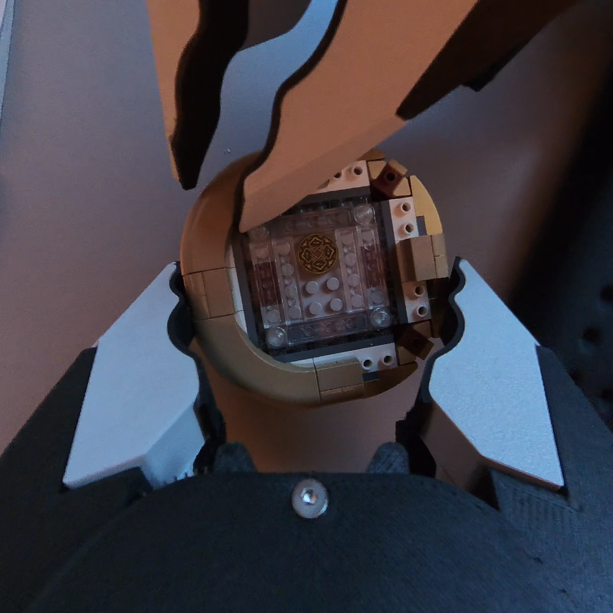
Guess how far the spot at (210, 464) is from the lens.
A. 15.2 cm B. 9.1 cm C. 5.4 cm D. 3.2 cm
A.
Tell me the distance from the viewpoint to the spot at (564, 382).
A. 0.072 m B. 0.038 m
A.
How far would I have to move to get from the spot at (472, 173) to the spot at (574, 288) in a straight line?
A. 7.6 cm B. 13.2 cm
A.
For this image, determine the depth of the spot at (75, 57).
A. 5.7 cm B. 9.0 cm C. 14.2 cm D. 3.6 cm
C.
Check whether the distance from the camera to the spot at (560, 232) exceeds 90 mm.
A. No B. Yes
B.
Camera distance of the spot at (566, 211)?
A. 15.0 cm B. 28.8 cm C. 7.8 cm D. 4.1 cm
A.
